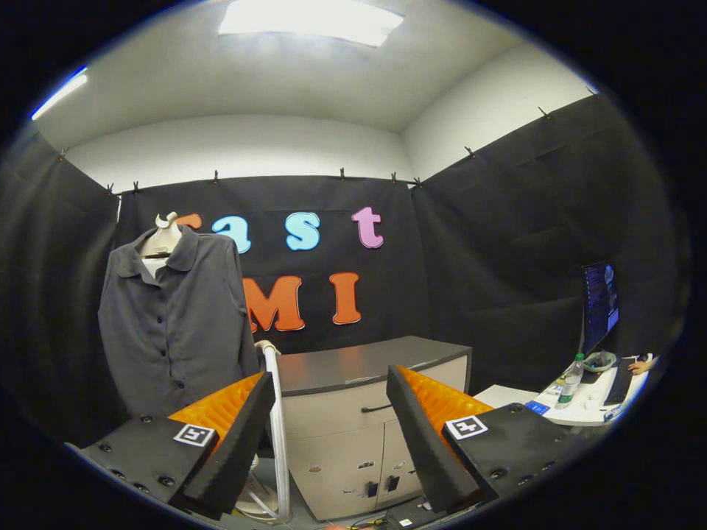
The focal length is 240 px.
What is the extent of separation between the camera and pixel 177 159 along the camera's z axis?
164.0cm

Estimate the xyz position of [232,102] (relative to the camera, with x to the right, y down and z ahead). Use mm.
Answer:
(-1240, -2082, 1796)

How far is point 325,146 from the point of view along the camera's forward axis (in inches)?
88.80

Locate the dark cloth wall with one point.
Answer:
[43, 295]

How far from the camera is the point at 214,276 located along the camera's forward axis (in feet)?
1.830

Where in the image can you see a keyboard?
(621, 383)

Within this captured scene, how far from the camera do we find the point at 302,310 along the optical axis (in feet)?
4.287

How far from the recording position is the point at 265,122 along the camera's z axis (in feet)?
6.848

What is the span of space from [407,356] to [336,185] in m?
1.336

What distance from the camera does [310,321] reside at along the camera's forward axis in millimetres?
1309

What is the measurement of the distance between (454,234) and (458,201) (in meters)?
0.250

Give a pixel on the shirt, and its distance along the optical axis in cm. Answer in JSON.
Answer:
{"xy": [174, 324], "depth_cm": 47.8}

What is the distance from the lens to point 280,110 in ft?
6.964

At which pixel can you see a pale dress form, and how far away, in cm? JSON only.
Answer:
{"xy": [165, 238], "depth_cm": 54.9}

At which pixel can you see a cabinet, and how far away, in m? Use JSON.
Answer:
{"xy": [358, 433], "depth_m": 0.460}

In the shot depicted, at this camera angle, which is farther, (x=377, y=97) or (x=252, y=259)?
(x=377, y=97)

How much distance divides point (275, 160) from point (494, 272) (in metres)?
2.089

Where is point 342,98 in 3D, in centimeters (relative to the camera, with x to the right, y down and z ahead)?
(-5.7, -211.4, 204.5)

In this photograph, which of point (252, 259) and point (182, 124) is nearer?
point (252, 259)

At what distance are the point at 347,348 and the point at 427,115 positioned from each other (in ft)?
8.962

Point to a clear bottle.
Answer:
(569,383)

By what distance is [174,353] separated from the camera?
0.451 metres

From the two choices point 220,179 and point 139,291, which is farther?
point 220,179
